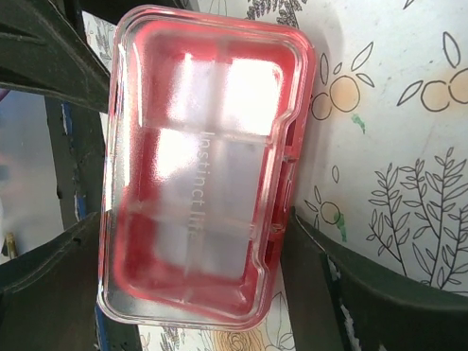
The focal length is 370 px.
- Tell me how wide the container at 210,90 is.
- ~6.3 cm.
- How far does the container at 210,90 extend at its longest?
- ~10.7 cm.
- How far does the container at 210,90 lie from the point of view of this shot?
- ~12.2 cm.
